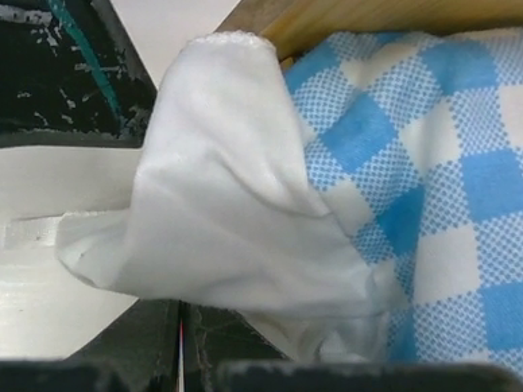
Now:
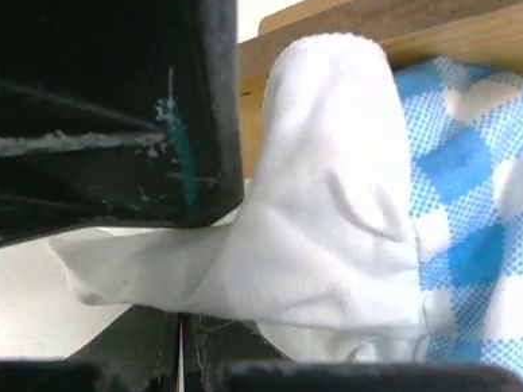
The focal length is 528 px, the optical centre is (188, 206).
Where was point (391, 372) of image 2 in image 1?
on the gripper
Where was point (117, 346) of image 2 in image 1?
on the gripper
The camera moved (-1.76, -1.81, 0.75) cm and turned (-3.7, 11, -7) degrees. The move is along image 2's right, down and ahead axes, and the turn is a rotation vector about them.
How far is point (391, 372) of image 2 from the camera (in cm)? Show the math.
Match in image 1: it moves with the camera, so can't triangulate
Depth ≈ 3.3 cm
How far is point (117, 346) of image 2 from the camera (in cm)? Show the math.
Match in image 1: it moves with the camera, so can't triangulate
Depth ≈ 8.3 cm
